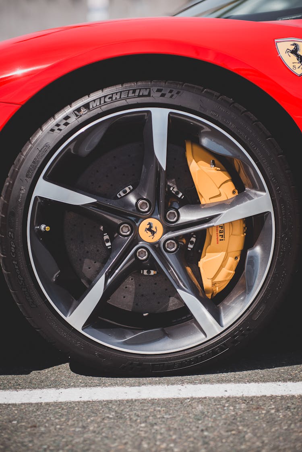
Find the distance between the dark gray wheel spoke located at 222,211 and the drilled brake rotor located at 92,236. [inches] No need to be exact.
About 12 in.

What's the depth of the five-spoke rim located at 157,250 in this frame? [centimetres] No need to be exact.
Around 139 cm.

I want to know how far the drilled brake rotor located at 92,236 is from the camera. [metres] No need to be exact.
Looks like 1.45 m.

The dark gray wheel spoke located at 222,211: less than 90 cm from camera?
No.

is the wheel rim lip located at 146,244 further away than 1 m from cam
Yes.

